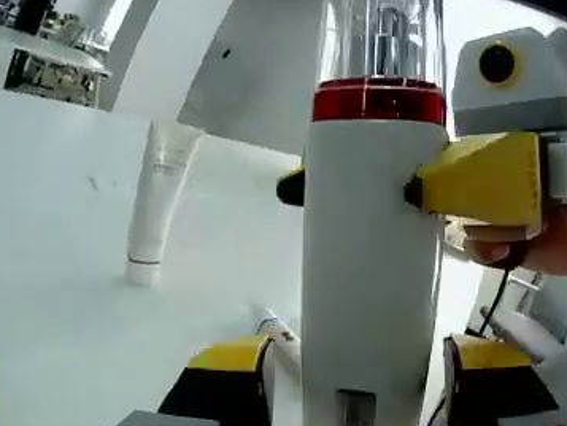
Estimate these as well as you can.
The range from the camera to pixel (543,331) is 1338 millimeters.
Relative to the camera, pixel (515,307) sits at a depth of 1960 millimeters.
Seen from the camera, pixel (477,201) lies at a depth of 74 millimeters.
Seen from the camera, pixel (192,40) lies at a depth of 2604 millimeters.
The distance from the camera to pixel (486,207) is 74 millimeters.
The depth of pixel (256,353) is 98 millimeters.
In camera coordinates, pixel (494,174) has a depth of 73 millimeters.
